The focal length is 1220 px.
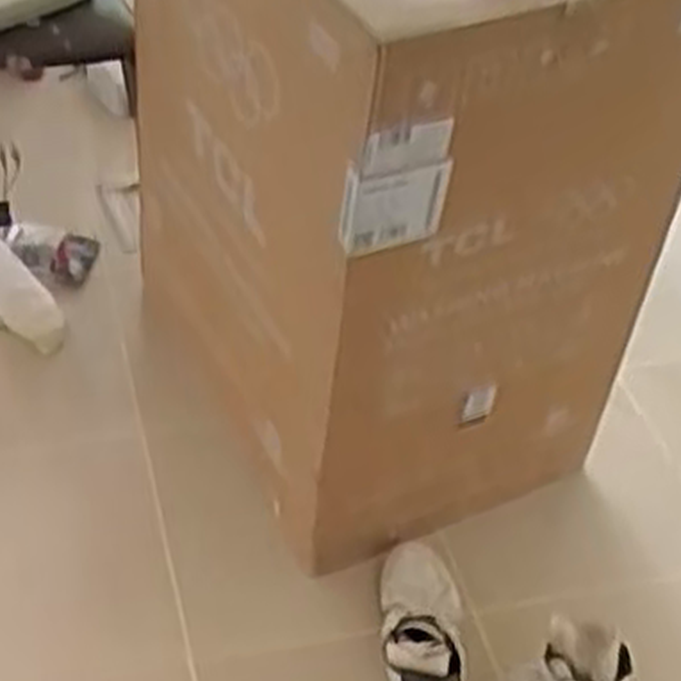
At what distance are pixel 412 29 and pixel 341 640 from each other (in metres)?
0.930

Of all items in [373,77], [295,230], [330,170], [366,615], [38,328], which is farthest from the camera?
[38,328]

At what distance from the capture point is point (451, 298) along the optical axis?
149.4 cm

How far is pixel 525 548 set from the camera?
1.921 m

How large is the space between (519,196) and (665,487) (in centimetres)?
78.6

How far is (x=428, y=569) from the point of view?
1.789 metres

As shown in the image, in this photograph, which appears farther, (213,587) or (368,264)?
(213,587)

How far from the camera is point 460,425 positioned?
5.737ft

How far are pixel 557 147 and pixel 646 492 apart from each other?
79.9cm

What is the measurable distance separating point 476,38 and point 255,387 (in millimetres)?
742

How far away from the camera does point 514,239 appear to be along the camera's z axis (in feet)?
4.801

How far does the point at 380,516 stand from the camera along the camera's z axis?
5.984 ft

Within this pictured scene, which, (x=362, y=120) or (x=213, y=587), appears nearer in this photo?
(x=362, y=120)

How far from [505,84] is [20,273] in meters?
1.077

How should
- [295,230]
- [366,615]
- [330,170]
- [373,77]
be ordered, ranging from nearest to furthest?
[373,77] → [330,170] → [295,230] → [366,615]

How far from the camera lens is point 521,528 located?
1.964 meters

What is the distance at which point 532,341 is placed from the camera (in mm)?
1674

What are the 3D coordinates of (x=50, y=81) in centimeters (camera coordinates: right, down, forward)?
(-61.7, -55.4, 254.9)

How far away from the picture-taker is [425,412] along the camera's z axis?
1.675 metres

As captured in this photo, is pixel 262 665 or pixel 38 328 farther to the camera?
pixel 38 328

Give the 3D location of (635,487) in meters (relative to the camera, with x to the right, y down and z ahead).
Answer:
(0.469, 0.234, 2.013)

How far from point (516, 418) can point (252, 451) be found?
1.315 feet

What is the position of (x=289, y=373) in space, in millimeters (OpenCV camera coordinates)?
(-70, 45, 1681)
